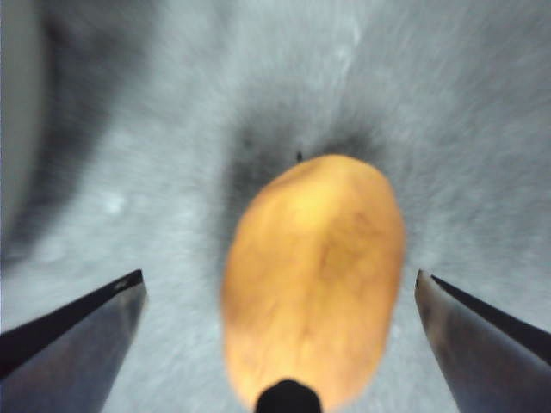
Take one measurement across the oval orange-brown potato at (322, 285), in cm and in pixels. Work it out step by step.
True size ≈ 5.5 cm
Endpoints: (224, 271), (395, 296)
Size in the image = sqrt((395 - 224)^2 + (296 - 271)^2) = 173 px
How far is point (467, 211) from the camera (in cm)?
16.5
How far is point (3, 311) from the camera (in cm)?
19.2
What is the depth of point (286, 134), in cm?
17.3
